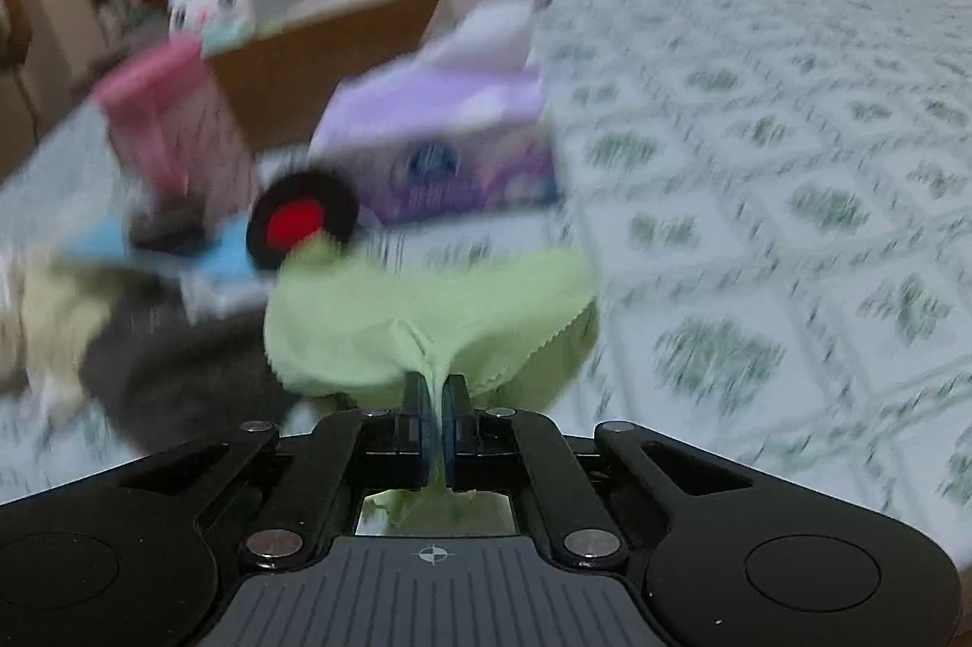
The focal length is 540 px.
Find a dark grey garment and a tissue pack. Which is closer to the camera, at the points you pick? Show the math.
Dark grey garment: pixel (170, 382), depth ≈ 22.3 cm
Tissue pack: pixel (423, 144), depth ≈ 28.9 cm
Comparison: 22.3 < 28.9
Closer to the camera: dark grey garment
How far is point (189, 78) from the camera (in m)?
0.323
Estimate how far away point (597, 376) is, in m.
0.214
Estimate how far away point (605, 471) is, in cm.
8.7
